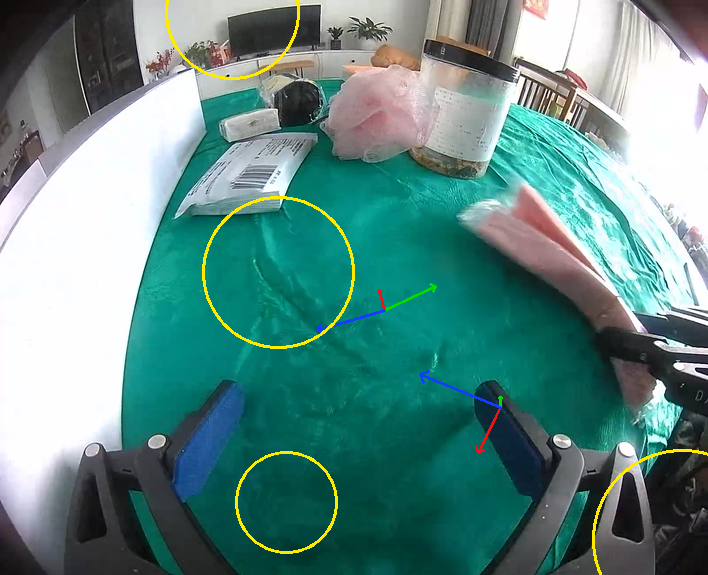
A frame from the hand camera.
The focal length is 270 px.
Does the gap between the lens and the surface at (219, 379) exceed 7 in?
No
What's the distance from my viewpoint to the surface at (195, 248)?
Approx. 6.0 in
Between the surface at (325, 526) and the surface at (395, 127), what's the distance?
Approx. 9.9 in
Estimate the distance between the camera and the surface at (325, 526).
Approx. 3.2 in
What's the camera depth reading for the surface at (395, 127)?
Approx. 7.1 in
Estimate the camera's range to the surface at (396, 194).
Approx. 7.4 in
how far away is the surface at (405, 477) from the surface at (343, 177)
Approx. 7.9 in
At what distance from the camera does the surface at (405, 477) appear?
Approx. 3.7 in
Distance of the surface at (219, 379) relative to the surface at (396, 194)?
Approx. 6.5 in
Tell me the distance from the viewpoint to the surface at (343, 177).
Approx. 7.7 in
